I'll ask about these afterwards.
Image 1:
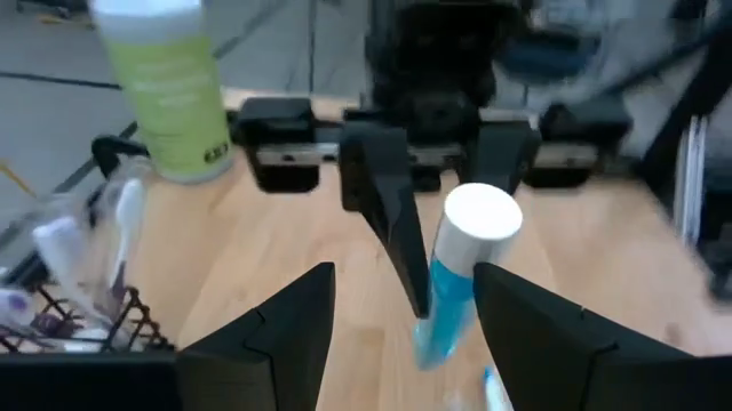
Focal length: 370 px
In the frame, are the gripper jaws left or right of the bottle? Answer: Right.
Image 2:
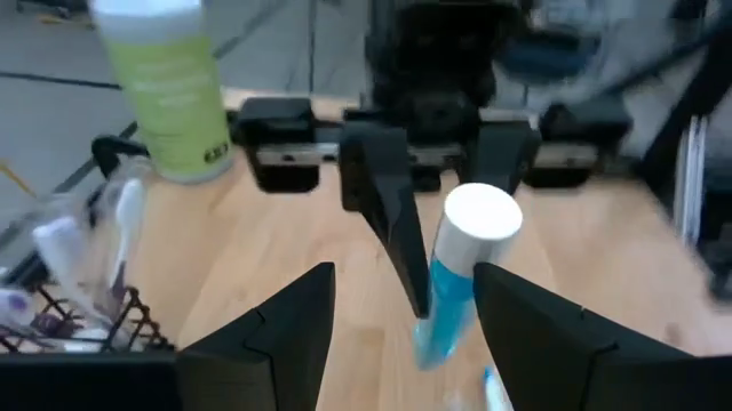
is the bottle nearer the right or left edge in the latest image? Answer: Left.
